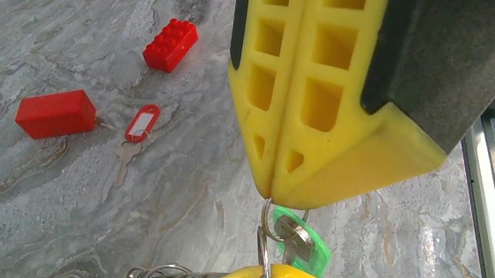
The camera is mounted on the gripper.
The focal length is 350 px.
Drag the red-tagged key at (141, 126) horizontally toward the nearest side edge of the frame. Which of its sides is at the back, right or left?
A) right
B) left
A) right
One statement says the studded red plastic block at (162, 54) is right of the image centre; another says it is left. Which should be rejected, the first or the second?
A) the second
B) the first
B) the first
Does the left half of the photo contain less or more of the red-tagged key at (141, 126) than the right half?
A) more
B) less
A) more
